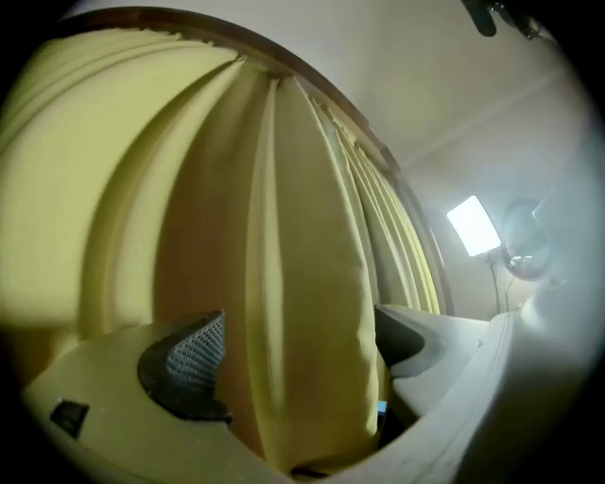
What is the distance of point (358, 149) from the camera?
912 millimetres

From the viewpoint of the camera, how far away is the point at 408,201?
1.087 metres

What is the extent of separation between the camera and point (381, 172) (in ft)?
3.149

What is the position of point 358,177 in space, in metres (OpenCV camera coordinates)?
(0.183, -0.197, 0.404)

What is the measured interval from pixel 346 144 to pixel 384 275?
0.523 m

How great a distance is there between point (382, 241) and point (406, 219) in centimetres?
76.2

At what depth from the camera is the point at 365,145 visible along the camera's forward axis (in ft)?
2.878

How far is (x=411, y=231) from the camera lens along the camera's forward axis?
815 mm

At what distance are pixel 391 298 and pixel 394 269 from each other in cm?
6.7

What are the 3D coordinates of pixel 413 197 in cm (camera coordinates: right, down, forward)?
(102.5, -39.3, 106.0)

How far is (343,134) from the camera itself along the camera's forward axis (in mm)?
541

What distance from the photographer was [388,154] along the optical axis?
824mm

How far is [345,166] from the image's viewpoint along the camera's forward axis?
0.390 metres

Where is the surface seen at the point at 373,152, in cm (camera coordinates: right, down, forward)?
(56.3, -67.2, 91.6)

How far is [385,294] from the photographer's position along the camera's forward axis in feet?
0.923
